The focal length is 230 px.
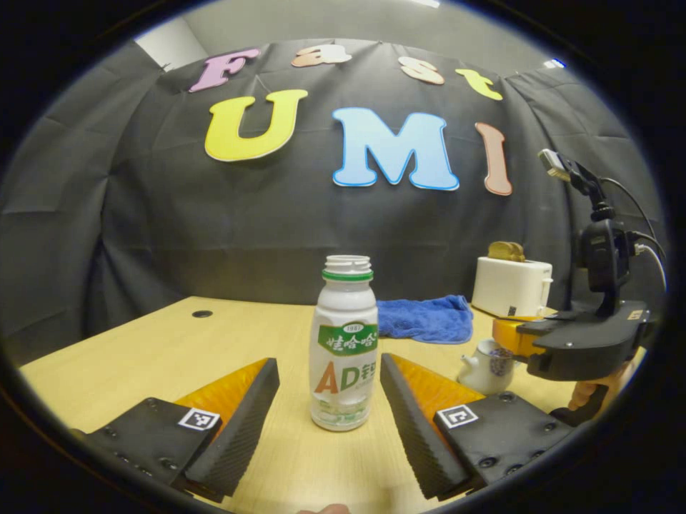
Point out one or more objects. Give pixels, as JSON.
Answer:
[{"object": "bright light fixture", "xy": [553, 63]}]

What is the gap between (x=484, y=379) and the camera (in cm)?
20.2

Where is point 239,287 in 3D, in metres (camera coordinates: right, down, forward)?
(-0.299, 0.100, 0.619)

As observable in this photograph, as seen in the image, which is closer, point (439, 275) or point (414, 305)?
point (414, 305)

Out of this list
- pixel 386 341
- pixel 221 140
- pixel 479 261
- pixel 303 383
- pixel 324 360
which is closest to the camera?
pixel 324 360

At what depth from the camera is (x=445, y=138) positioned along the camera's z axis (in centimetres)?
61.0

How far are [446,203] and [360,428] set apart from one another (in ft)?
2.207

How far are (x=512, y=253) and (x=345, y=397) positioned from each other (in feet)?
2.104

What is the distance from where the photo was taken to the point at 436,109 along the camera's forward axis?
1.959 ft

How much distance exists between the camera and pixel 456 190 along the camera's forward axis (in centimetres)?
63.7

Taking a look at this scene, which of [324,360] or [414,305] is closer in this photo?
[324,360]

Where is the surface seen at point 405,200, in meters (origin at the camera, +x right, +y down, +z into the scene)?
(0.178, -0.182, 0.621)

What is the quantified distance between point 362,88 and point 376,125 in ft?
0.624

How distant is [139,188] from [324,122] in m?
0.667

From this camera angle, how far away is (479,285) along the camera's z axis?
641 millimetres

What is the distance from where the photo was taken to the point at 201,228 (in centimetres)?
57.7

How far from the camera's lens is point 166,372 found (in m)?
0.230

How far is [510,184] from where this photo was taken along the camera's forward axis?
664 millimetres
